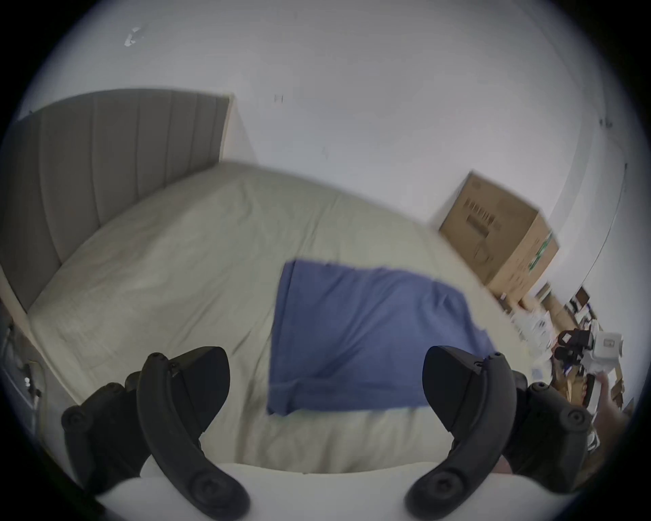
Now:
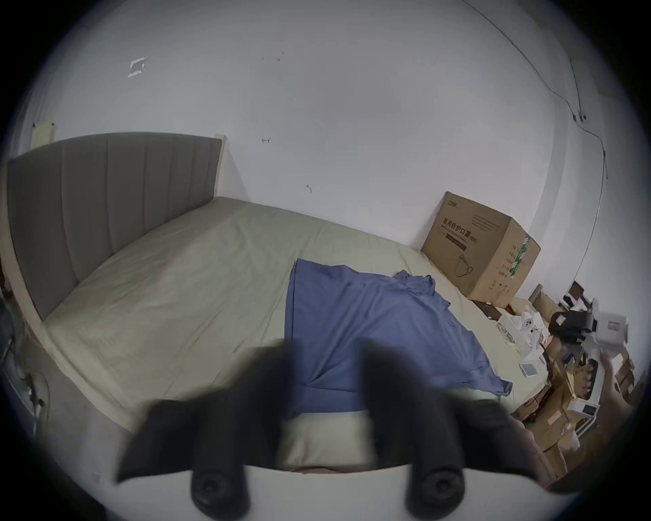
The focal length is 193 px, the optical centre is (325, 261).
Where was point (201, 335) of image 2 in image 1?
[194, 328]
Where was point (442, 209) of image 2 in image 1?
[465, 189]
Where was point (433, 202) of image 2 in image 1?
[456, 180]
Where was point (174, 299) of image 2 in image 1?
[162, 279]
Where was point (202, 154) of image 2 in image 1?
[206, 113]
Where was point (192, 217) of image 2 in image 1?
[193, 181]
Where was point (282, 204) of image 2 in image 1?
[294, 169]
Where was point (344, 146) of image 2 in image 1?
[367, 110]
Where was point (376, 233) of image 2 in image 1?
[394, 207]
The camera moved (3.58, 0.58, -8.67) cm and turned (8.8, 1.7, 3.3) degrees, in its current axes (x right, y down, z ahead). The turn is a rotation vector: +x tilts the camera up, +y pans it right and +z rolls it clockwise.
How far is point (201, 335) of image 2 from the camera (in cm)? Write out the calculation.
Match in image 1: (194, 328)
Lens distortion: too large to triangulate
Depth ≈ 29.6 cm
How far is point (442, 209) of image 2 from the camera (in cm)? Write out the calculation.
Match in image 1: (465, 189)
Lens distortion: too large to triangulate
Depth ≈ 120.1 cm
